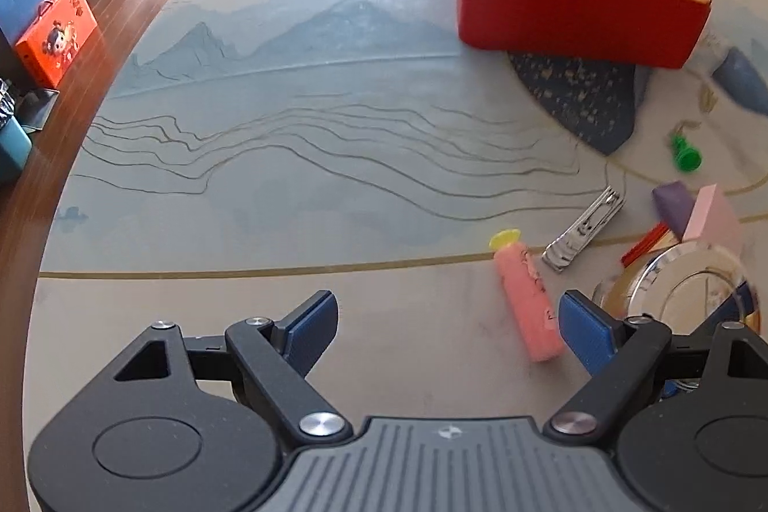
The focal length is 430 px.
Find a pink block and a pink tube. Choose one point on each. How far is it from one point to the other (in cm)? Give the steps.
Pink block: at (714, 213), depth ~ 19.1 cm
Pink tube: at (525, 305), depth ~ 17.1 cm
Offset across the image ~ 11.1 cm
Depth offset = 19.1 - 17.1 = 2.0 cm
Distance = sqrt(offset across the image**2 + depth offset**2) = sqrt(11.1**2 + 2.0**2) = 11.3 cm
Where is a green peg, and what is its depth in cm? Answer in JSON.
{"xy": [685, 154], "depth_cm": 22.7}
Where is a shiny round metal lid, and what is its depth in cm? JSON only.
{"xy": [683, 280], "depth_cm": 14.9}
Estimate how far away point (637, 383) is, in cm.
6.9
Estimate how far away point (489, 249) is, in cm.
20.0
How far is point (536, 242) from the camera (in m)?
0.203
